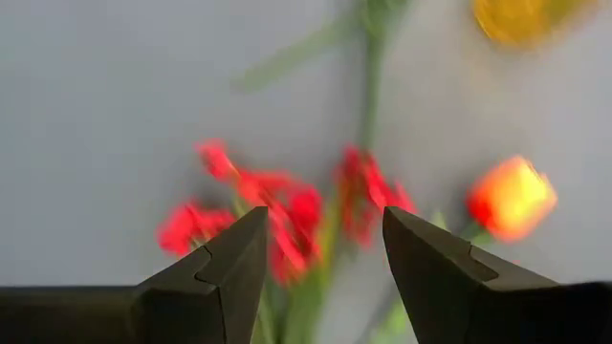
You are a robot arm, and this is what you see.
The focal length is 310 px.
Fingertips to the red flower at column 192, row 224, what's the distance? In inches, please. 4.7 in
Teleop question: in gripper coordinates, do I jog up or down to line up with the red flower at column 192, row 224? down
